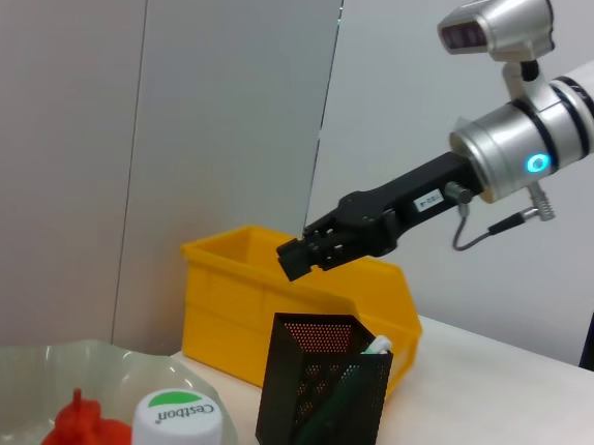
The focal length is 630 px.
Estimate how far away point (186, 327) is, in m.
0.644
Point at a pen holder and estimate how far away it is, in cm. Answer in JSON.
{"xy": [323, 387], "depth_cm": 45.7}
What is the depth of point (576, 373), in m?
0.750
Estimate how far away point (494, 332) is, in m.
0.876
